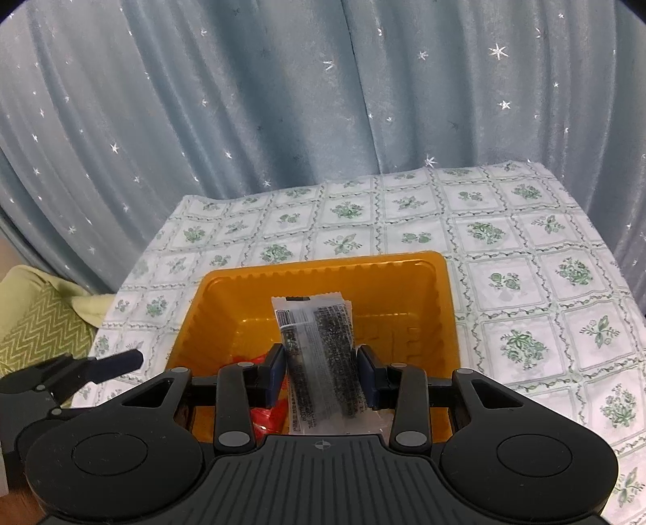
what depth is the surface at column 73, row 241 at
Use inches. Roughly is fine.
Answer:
32
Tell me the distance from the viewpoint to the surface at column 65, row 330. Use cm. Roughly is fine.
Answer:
78
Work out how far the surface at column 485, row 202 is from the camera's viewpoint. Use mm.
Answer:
403
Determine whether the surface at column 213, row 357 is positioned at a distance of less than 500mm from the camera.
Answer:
yes
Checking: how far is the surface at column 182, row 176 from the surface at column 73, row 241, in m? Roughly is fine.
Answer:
0.62
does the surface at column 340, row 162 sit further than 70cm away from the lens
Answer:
no
